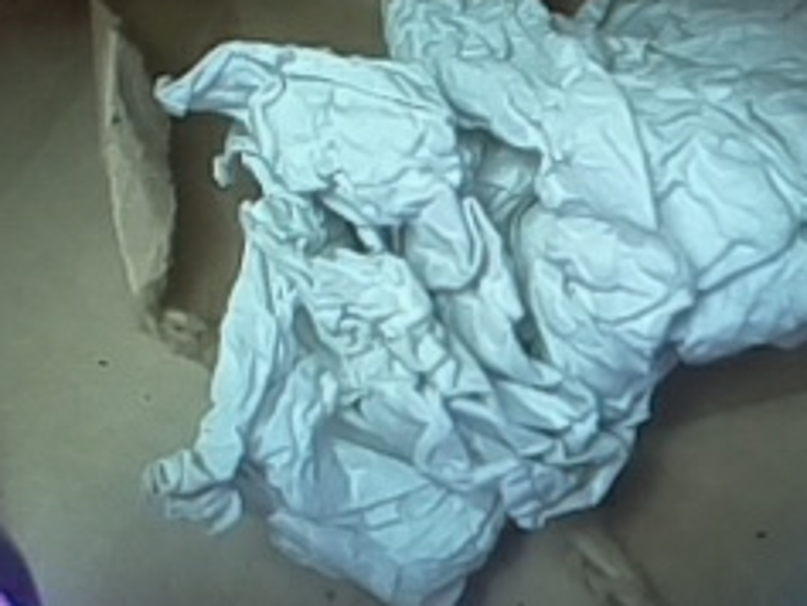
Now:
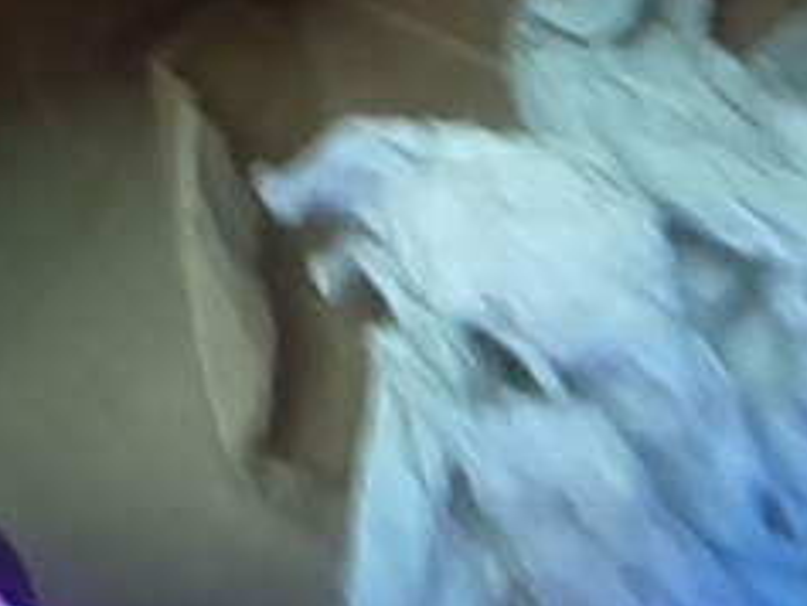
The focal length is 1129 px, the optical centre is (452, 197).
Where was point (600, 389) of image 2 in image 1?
[403, 245]
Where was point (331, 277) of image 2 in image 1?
[224, 169]
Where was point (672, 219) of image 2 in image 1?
[470, 122]
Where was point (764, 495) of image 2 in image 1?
[523, 326]
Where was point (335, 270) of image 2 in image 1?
[226, 163]
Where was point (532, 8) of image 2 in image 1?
out of view
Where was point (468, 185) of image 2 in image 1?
[310, 92]
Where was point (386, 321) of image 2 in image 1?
[258, 199]
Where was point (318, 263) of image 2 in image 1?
[217, 160]
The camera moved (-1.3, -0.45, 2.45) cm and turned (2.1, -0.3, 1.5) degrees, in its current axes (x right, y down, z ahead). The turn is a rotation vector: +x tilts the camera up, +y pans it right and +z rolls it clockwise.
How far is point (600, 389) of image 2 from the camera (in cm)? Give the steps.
In image 1: (403, 245)
Lens distortion: small
Corrected for the turn = (403, 245) rotated by (-2.1, 0.3, -1.5) degrees = (411, 288)
Parallax in x = 411 - 600 = -189 px
Pixels from centre = 411 - 452 = -41 px
Depth = (focal length × move right - pixels from centre × move ahead) / parallax = (1129 × (-1.3) - (-41) × 2.45) / (-189) = (-1467.7 - (-100.45)) / (-189) = -1367.25 / (-189) = 7.2 cm
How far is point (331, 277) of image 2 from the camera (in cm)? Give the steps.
In image 1: (224, 169)
Lens distortion: small
Corrected for the turn = (224, 169) rotated by (-2.1, 0.3, -1.5) degrees = (230, 216)
Parallax in x = 230 - 331 = -101 px
Pixels from centre = 230 - 452 = -222 px
Depth = (focal length × move right - pixels from centre × move ahead) / parallax = (1129 × (-1.3) - (-222) × 2.45) / (-101) = (-1467.7 - (-543.9)) / (-101) = -923.8 / (-101) = 9.1 cm
